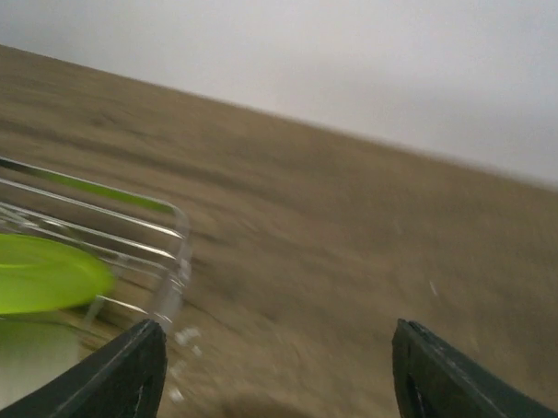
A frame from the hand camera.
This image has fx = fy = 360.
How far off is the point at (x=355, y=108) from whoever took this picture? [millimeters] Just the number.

413

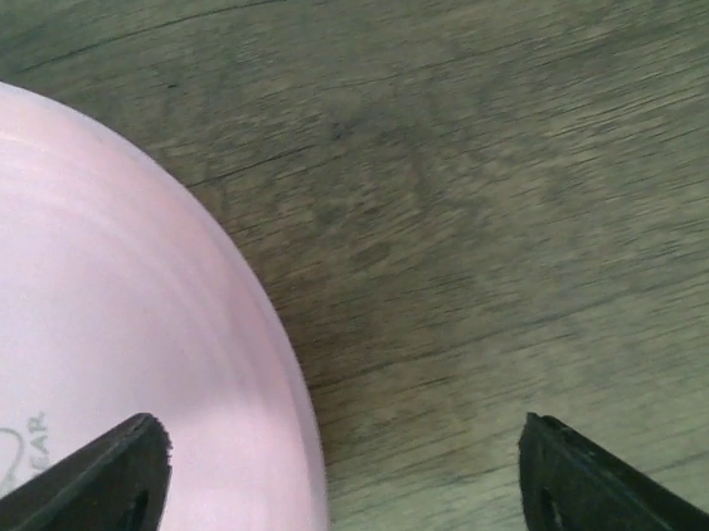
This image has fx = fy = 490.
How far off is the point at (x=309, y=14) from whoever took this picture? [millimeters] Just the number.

135

